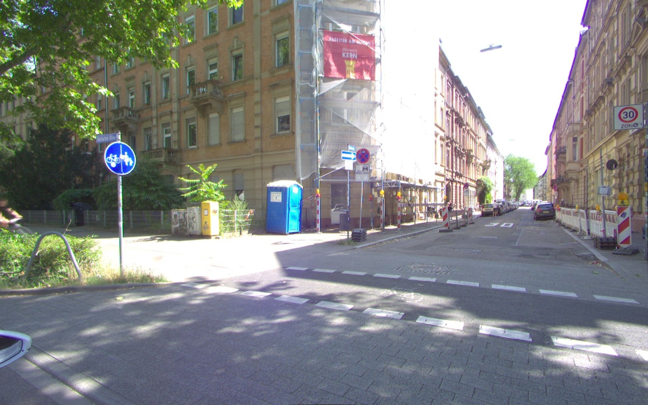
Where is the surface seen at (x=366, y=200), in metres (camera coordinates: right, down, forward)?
(2.33, -0.41, 18.37)

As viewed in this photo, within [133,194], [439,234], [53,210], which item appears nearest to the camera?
[133,194]

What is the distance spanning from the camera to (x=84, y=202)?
69.9ft

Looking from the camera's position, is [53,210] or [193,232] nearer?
[193,232]

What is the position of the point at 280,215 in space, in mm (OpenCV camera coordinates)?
(-1879, 283, 14239)

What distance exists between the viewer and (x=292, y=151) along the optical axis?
18069 millimetres

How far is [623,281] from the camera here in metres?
6.24

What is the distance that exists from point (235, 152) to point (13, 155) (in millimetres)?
14697

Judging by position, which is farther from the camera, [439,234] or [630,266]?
[439,234]

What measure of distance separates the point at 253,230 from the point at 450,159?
96.3 ft

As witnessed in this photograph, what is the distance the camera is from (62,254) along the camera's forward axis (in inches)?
253

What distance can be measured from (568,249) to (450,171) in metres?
27.0

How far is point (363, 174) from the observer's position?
1294cm

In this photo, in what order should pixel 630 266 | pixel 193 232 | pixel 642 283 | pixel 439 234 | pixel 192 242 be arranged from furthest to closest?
pixel 439 234 > pixel 193 232 > pixel 192 242 > pixel 630 266 > pixel 642 283

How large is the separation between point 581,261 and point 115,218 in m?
20.8

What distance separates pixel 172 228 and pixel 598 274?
542 inches

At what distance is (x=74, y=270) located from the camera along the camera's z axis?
6303 mm

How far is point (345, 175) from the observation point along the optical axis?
1833 centimetres

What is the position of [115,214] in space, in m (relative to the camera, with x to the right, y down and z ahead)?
(-11.48, 0.28, 18.22)

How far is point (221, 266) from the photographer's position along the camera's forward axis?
783cm

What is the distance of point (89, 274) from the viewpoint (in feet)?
20.8

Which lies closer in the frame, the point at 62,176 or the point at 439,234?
the point at 439,234

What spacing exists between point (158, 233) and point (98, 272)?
28.1 ft
